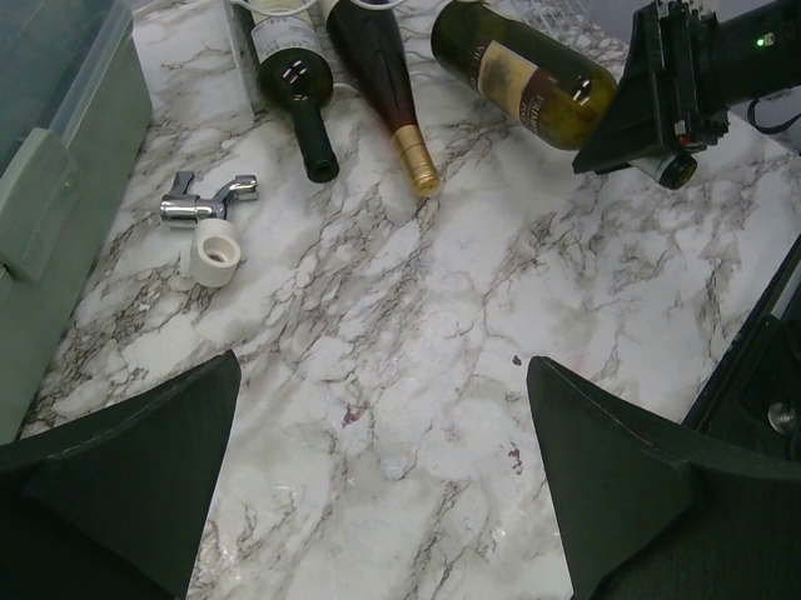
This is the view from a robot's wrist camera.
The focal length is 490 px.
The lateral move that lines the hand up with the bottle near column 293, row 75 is 9.5 cm to the left.
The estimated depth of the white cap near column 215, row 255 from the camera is 39.8 cm.
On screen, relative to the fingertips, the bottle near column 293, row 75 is higher.
